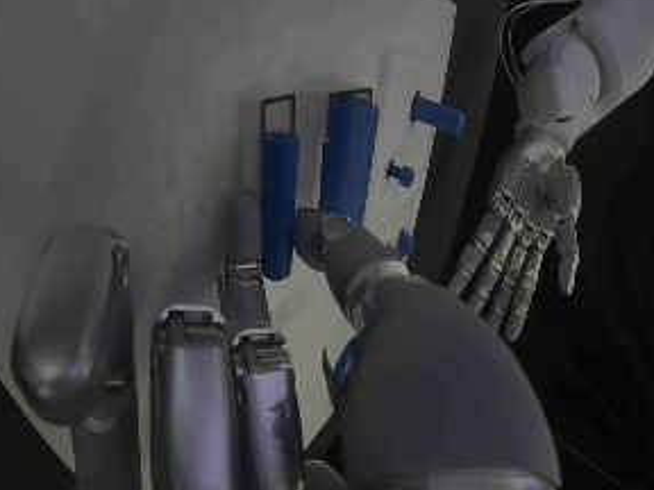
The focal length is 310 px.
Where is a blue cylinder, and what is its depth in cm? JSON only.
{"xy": [355, 121], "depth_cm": 14.1}
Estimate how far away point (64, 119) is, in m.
0.071
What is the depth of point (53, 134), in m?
0.070
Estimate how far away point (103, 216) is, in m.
0.093
